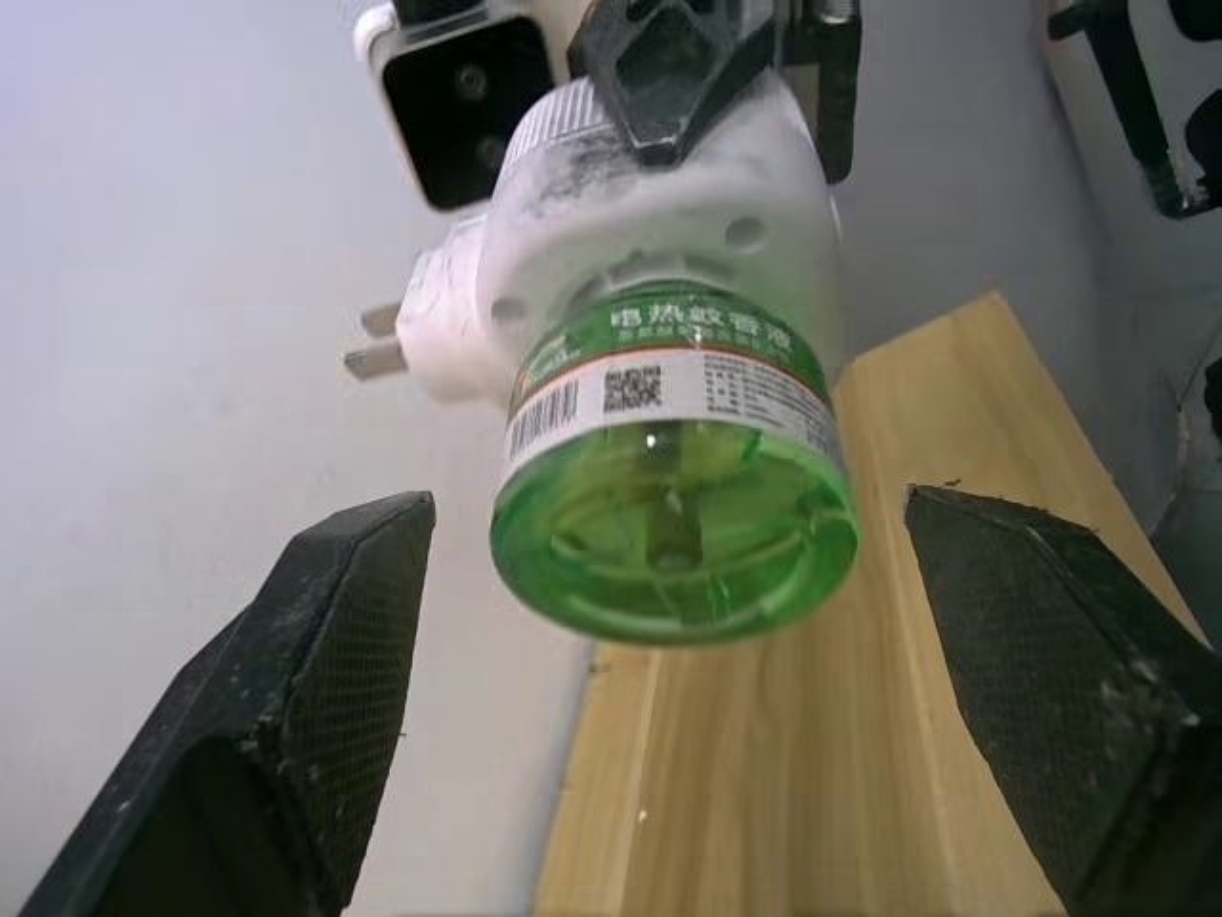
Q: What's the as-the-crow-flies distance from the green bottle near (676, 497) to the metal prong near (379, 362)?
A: 2.8 in.
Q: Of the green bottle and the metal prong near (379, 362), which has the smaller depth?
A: The green bottle.
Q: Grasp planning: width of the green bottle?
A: 1.5 in.
